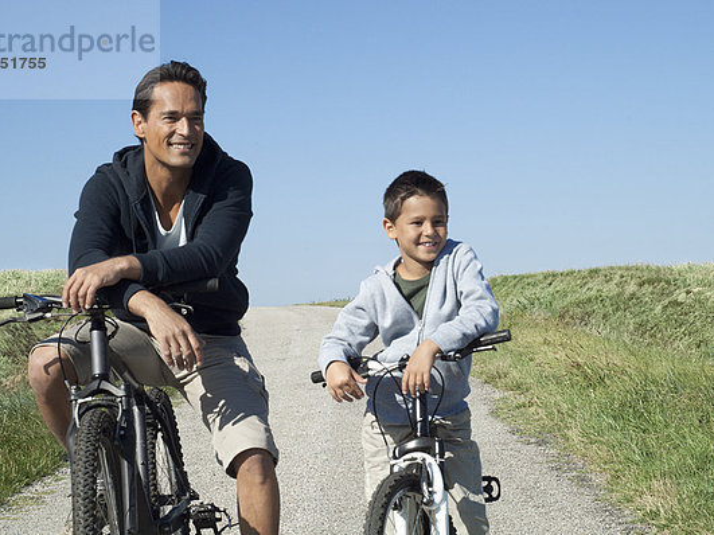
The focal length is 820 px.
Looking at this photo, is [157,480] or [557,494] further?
[557,494]

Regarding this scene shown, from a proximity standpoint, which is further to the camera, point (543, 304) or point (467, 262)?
point (543, 304)

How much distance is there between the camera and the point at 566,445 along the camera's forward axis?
6.80 meters

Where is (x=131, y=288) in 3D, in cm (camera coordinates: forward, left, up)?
(303, 83, -8)

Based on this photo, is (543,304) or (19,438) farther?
(543,304)

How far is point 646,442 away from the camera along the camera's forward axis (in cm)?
604

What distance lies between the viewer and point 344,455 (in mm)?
7165

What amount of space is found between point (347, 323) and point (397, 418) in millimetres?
467

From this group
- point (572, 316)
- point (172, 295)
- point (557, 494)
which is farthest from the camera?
point (572, 316)

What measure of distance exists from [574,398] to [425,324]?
15.8 feet

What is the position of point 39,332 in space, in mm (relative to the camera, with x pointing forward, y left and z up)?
(16886, 6494, -1335)

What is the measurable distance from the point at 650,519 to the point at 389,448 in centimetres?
207

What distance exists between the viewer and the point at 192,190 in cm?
352

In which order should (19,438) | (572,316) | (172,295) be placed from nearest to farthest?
(172,295)
(19,438)
(572,316)

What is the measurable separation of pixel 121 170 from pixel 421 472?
69.8 inches

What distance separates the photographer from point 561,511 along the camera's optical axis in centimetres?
516

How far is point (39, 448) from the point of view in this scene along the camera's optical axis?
23.1 ft

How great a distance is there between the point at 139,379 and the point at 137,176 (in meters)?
0.87

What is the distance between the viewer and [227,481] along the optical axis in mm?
6371

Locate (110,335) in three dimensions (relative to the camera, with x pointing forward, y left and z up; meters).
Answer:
(3.20, 0.96, -0.26)

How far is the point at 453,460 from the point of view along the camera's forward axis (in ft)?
11.6

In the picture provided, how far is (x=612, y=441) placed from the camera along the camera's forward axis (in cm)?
624

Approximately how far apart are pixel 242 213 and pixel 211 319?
487 mm
